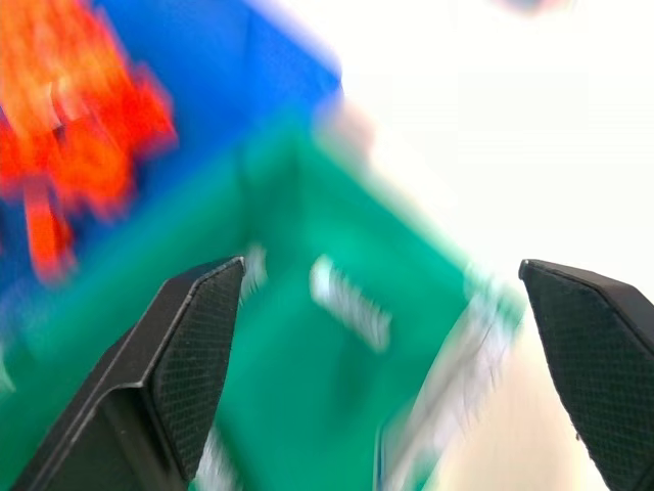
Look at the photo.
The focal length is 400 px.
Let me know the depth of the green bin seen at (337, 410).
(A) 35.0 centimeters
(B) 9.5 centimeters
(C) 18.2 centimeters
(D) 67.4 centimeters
C

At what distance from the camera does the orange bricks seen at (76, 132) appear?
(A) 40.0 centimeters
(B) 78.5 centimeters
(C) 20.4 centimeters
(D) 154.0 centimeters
C

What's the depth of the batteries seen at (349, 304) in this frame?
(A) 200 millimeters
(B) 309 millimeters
A

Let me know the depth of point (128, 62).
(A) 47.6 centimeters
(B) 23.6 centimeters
B

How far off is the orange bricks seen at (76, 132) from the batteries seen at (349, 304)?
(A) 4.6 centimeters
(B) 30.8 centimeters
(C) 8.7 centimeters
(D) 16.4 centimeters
D

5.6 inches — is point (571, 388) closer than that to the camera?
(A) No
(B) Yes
B

